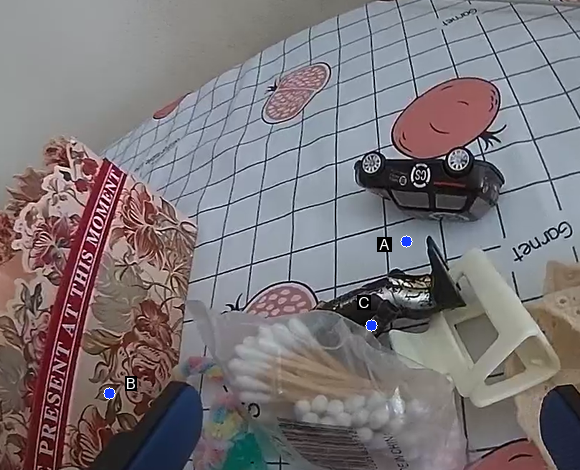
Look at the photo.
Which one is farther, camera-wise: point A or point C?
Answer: point A
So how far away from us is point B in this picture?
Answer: 21 centimetres
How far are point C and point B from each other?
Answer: 14 centimetres
